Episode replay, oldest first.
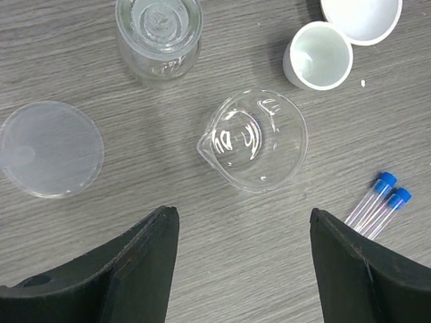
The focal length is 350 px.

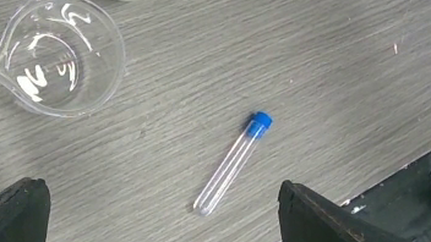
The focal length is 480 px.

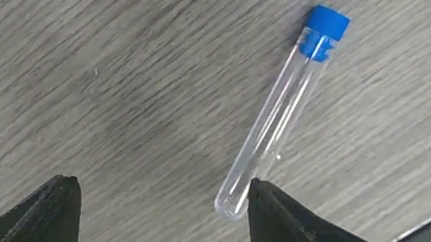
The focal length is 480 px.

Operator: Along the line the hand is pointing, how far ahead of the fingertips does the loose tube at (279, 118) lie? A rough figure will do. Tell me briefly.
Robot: I'd say 37 mm.
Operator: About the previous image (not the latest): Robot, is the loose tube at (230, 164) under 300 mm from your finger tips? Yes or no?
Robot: yes
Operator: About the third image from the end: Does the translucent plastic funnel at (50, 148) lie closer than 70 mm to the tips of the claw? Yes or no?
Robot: no
